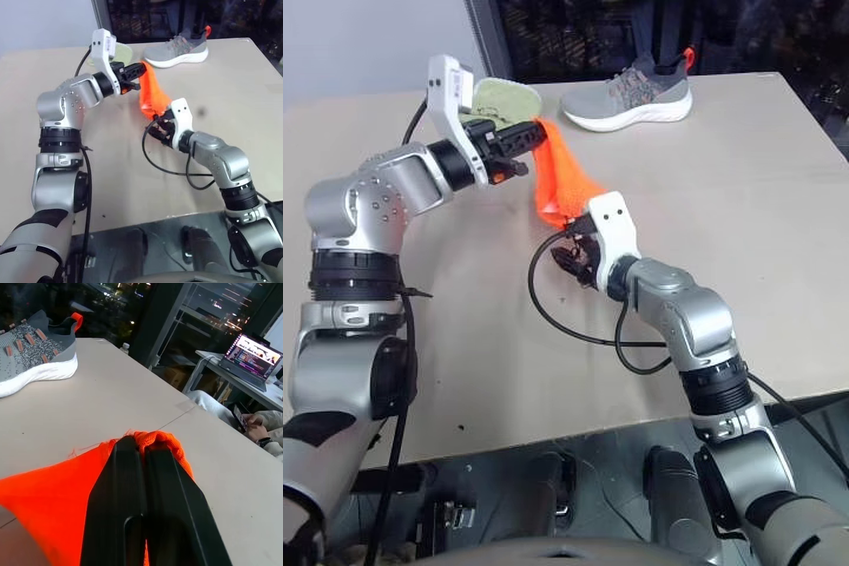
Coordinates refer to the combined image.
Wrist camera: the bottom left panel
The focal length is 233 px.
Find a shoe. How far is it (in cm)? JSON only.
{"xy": [2, 357], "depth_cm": 33.4}
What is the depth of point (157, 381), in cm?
66.9
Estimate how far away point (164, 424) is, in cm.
48.7
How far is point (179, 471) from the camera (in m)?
0.070
